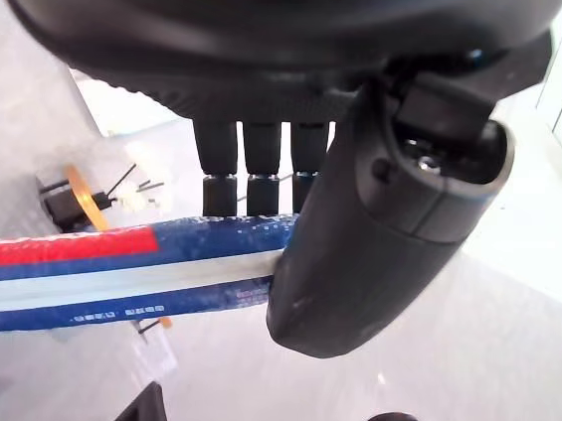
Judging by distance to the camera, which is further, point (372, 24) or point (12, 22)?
point (12, 22)

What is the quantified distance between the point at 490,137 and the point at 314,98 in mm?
37

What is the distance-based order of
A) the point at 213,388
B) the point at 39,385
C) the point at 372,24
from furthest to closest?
the point at 213,388
the point at 39,385
the point at 372,24

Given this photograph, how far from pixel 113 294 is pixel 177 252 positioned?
0.95 inches

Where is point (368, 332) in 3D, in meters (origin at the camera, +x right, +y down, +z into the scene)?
(0.023, 0.033, 0.078)

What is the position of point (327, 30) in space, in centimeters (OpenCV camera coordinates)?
(0.8, -2.9, 4.9)

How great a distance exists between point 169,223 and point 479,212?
0.095m

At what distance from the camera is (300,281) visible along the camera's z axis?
0.252ft

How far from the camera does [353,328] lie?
3.00 inches

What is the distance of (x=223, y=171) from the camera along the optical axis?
12.3cm

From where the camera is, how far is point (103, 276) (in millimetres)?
99

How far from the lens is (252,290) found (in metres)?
0.103

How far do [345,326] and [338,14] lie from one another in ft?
0.223

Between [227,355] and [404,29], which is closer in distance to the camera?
[404,29]

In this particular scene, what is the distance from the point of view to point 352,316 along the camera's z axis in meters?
0.072

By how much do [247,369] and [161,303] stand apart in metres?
0.701

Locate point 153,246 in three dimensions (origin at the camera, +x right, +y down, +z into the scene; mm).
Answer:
(-43, 12, 102)

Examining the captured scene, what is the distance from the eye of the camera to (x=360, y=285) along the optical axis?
0.216 ft

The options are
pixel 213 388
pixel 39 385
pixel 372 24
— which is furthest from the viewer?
pixel 213 388

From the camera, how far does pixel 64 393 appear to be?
551mm

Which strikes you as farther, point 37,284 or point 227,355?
point 227,355

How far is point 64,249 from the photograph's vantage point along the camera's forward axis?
10.1cm

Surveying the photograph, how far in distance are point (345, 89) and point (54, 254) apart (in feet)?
0.343
